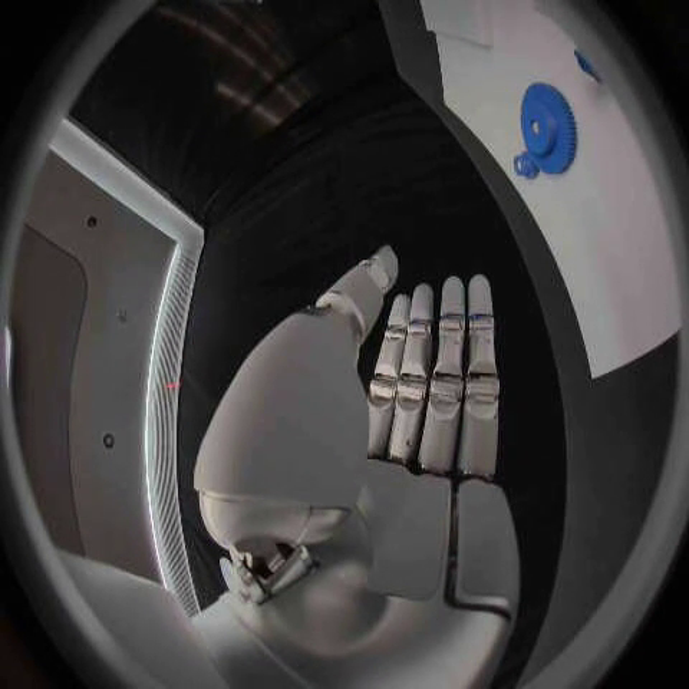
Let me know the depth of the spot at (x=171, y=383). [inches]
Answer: About 38.9 inches
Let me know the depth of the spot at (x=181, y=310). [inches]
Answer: About 41.9 inches
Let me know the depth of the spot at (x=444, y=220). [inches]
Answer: About 21.4 inches
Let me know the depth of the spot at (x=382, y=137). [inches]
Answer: About 28.1 inches
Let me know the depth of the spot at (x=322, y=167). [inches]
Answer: About 32.1 inches
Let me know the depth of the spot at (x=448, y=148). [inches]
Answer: About 22.7 inches
